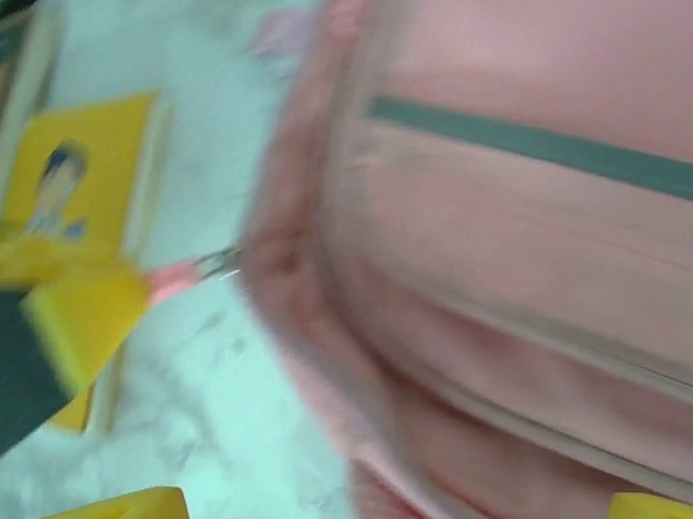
Which is the more distant of pixel (193, 342) and pixel (437, 25)?
Answer: Pixel (193, 342) is the more distant one.
What's the extra depth of pixel (137, 24) beyond pixel (189, 382), in mm?
Answer: Around 100 millimetres, I think.
Depth-wise, which is further back, pixel (195, 426) or pixel (177, 130)?
Answer: Pixel (177, 130) is the more distant one.
how far away is pixel (137, 24) from pixel (177, 130)
(in mm)
Answer: ~103 millimetres
what depth is pixel (286, 429) at
(in mm)
Answer: The camera is 286 millimetres from pixel (286, 429).
